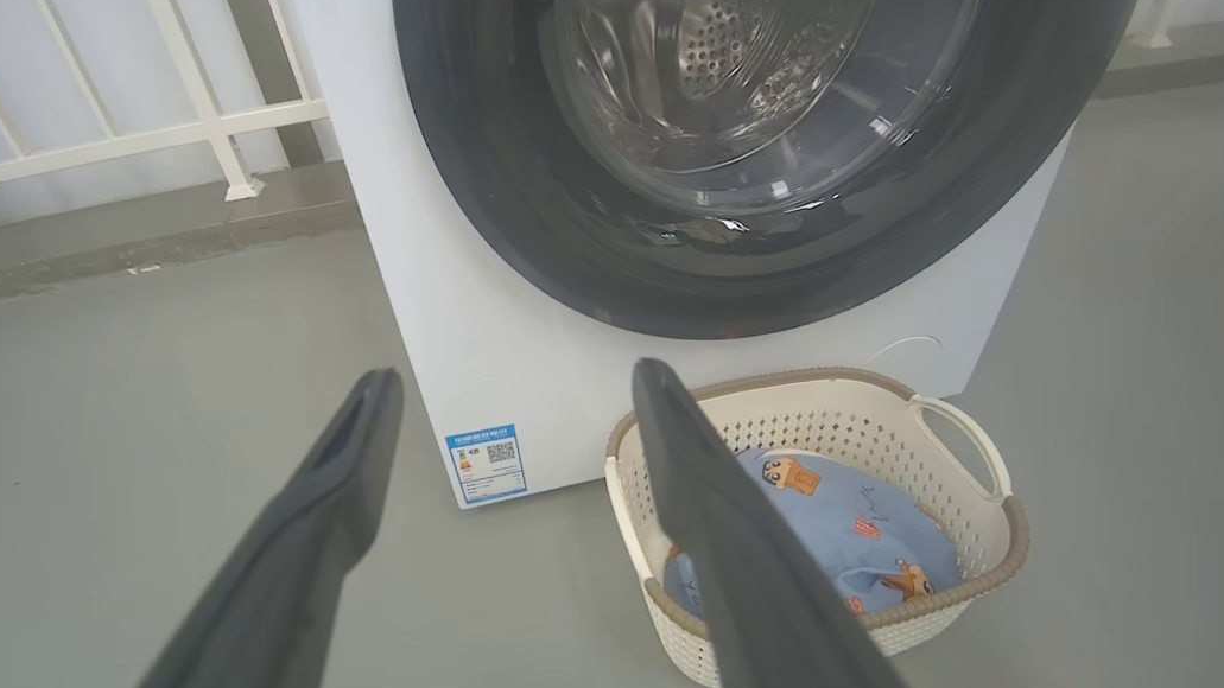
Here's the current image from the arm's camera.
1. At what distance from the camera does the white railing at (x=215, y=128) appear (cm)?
Depth: 104.6cm.
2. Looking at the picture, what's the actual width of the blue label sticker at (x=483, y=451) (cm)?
About 6.1cm across.
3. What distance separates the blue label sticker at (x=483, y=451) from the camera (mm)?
About 542mm.
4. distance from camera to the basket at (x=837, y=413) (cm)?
Around 55.2cm.
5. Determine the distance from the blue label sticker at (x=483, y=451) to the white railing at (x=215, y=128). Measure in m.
I'd say 0.839m.
